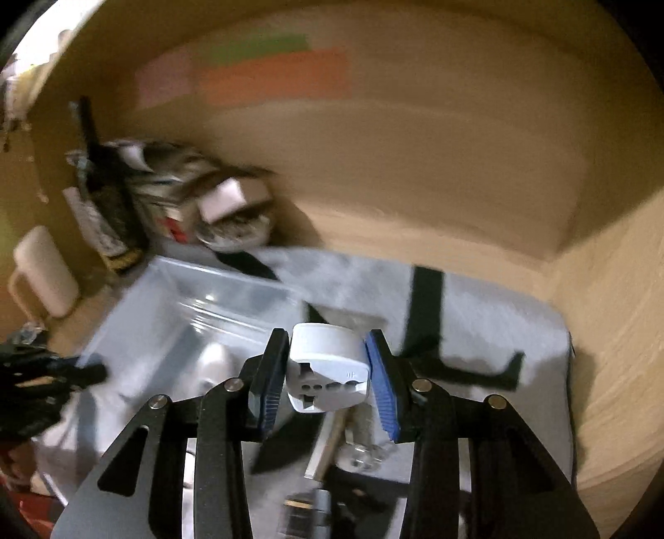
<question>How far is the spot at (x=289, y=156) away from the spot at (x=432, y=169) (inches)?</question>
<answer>The 3D distance between the spot at (x=289, y=156) and the spot at (x=432, y=169) comes to 7.3 inches.</answer>
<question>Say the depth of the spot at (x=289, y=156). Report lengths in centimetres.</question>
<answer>The z-distance from the camera to the spot at (x=289, y=156) is 31.3 centimetres.</answer>
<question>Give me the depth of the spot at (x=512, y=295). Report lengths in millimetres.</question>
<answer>The spot at (x=512, y=295) sits 256 millimetres from the camera.</answer>
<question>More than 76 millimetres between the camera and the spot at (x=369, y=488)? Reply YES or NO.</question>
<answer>YES</answer>
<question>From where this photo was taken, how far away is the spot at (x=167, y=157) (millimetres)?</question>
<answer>From where the picture was taken, the spot at (x=167, y=157) is about 307 millimetres away.</answer>
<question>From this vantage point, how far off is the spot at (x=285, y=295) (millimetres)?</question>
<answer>From the viewpoint of this photo, the spot at (x=285, y=295) is 201 millimetres away.</answer>
